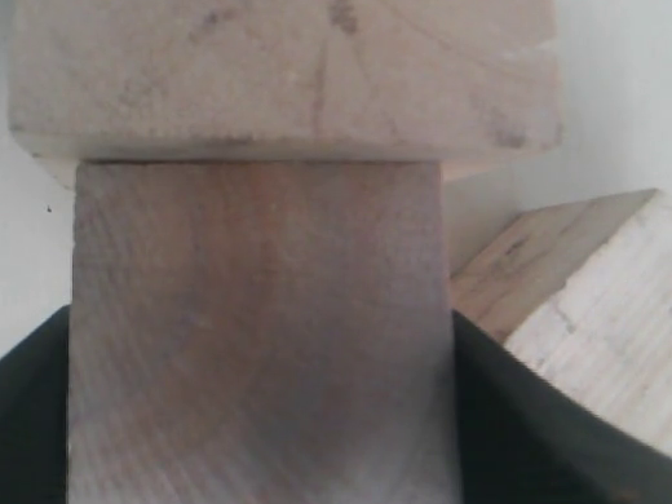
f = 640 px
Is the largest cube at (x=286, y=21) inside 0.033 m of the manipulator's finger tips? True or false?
False
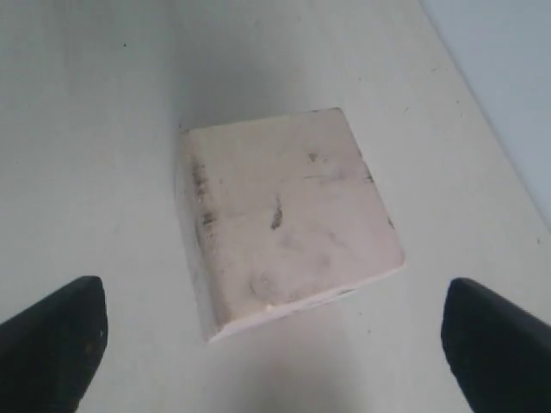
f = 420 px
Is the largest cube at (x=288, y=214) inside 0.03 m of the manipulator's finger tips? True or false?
False
